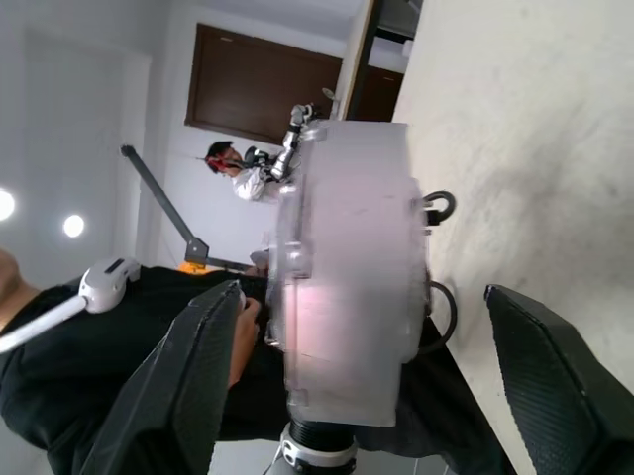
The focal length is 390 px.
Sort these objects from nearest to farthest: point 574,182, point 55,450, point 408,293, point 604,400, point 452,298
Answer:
point 604,400, point 408,293, point 574,182, point 452,298, point 55,450

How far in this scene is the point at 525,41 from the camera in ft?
0.86

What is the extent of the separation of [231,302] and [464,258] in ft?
0.76

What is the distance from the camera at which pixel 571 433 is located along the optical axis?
0.07 m

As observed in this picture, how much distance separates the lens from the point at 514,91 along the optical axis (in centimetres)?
26.2

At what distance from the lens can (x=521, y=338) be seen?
0.09 m

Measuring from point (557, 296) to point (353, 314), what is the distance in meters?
0.14

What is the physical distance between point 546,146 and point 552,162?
0.01 m

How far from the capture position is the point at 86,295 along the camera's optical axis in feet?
2.31

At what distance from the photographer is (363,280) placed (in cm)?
9.9

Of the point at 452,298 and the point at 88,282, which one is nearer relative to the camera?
the point at 452,298

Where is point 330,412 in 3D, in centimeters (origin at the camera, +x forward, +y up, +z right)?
(11.4, -5.0, 0.6)

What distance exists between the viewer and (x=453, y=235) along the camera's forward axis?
0.31m

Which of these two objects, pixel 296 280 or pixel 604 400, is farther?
pixel 296 280

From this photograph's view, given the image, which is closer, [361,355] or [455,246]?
[361,355]

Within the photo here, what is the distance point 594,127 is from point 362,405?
0.577ft

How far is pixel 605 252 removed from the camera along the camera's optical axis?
16.6cm

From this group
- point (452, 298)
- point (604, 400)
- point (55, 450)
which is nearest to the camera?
point (604, 400)

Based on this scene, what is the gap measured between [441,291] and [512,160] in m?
0.11

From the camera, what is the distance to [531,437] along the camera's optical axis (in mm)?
79

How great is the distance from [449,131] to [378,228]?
0.31m

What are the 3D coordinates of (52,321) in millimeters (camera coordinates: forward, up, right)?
(682, -144, -450)

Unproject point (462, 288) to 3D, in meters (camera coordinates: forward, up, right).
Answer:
(0.281, -0.036, 0.109)
